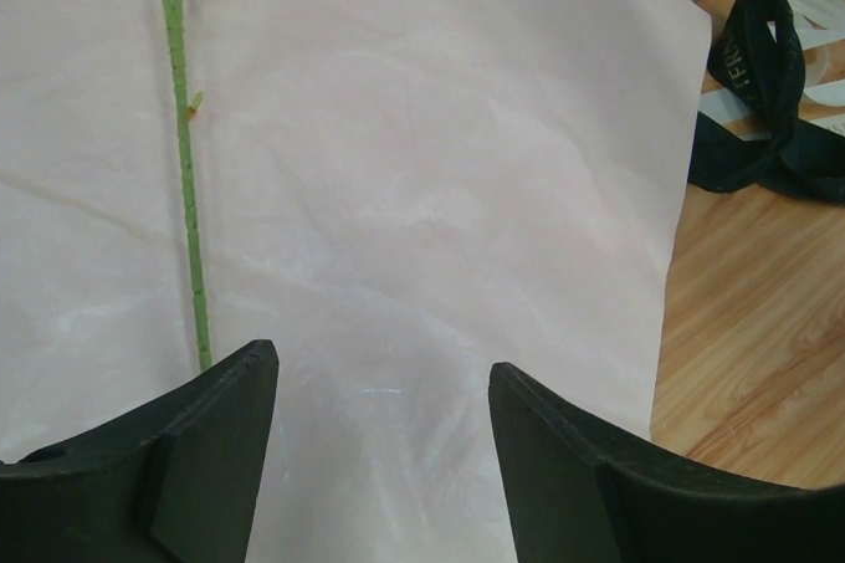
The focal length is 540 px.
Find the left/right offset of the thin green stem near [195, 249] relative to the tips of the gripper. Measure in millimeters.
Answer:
left: 81 mm
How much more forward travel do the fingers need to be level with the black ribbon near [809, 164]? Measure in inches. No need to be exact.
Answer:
roughly 8 in
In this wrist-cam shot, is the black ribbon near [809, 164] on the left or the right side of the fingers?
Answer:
right
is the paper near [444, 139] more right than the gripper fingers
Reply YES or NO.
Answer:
YES
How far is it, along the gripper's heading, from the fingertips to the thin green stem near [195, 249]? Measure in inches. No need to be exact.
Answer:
roughly 3 in
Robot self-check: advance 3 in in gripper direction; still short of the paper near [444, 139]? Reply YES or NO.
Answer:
YES
